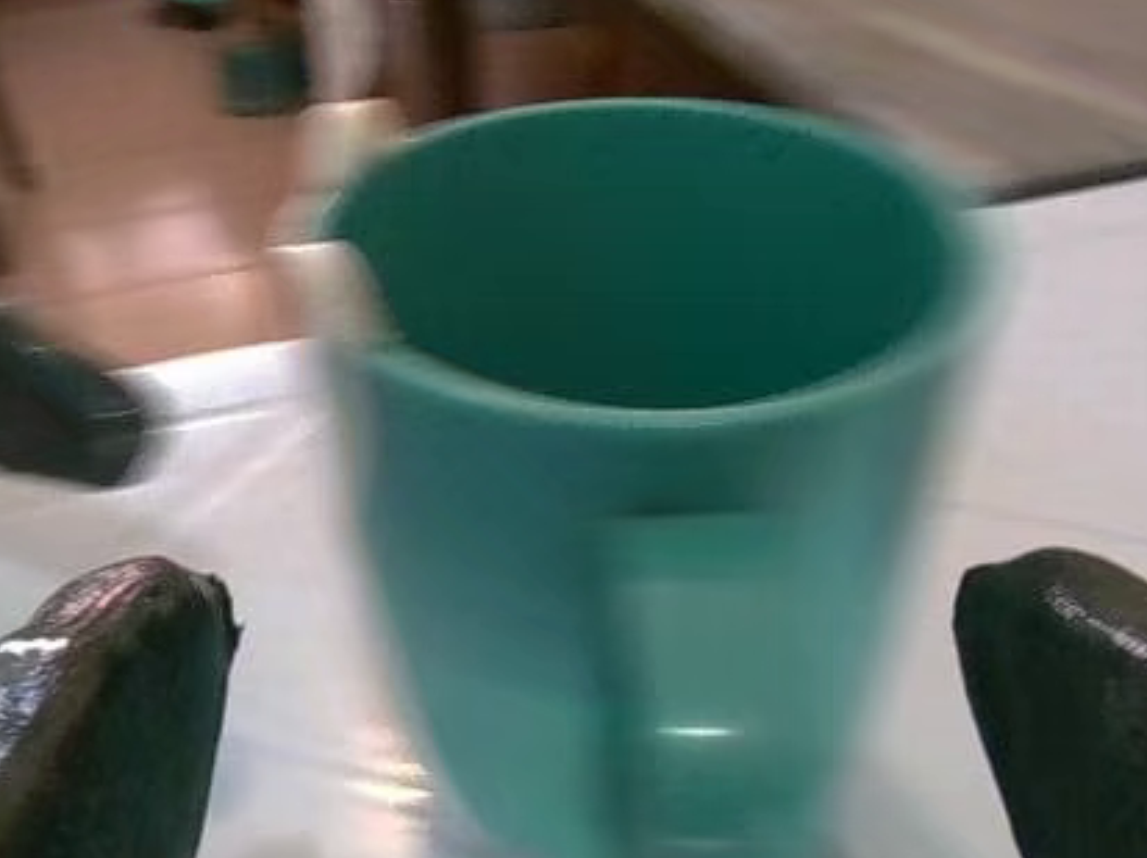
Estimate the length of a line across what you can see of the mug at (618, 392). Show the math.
Physical span ≈ 10.0 cm
Opposite edges: (489, 833), (704, 103)
Span in the image = √((704 − 489)² + (833 − 103)²) = 761 px
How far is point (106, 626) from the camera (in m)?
0.080
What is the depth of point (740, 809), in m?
0.090
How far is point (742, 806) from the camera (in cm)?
9.0
